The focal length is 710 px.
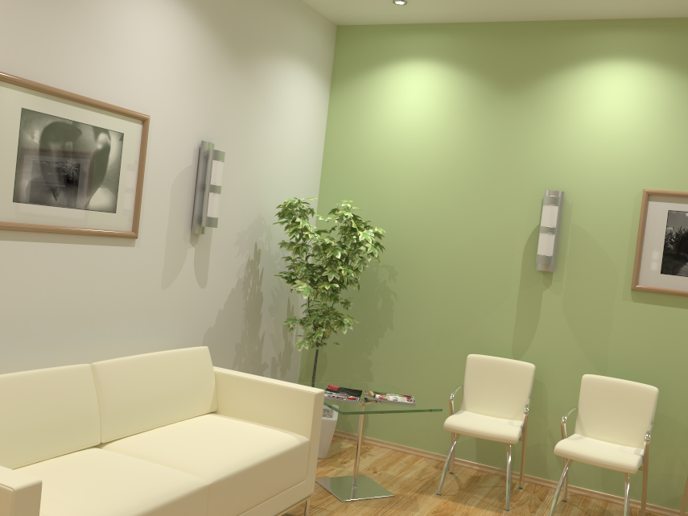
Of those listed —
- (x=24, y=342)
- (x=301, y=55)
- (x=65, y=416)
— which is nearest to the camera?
(x=65, y=416)

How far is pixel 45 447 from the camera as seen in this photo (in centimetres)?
313

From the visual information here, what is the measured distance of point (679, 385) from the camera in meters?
4.72

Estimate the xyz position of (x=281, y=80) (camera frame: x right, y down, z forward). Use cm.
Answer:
(-46, -130, 525)

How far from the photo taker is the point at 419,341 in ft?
18.2

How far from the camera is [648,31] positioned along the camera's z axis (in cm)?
486

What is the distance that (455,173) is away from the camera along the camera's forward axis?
5.43 m

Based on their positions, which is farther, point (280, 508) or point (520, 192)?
point (520, 192)

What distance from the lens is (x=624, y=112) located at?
491cm

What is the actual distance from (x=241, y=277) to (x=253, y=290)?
0.61 feet

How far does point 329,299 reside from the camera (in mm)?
5170

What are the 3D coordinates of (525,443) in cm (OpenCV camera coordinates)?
(124, 126, 481)

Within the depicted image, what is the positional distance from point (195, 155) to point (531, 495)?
319cm

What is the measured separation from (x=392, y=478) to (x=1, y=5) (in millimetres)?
3646

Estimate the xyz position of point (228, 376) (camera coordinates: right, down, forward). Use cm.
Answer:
(-69, 70, 425)

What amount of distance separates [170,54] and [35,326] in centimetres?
172

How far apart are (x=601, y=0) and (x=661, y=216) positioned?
4.89 feet

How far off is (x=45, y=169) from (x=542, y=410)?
3.64 m

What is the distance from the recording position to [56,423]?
10.5 ft

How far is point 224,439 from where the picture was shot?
145 inches

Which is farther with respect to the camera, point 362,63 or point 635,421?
point 362,63

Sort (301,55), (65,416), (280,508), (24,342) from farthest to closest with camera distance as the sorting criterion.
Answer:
(301,55)
(280,508)
(24,342)
(65,416)

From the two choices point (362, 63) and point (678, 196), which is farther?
point (362, 63)
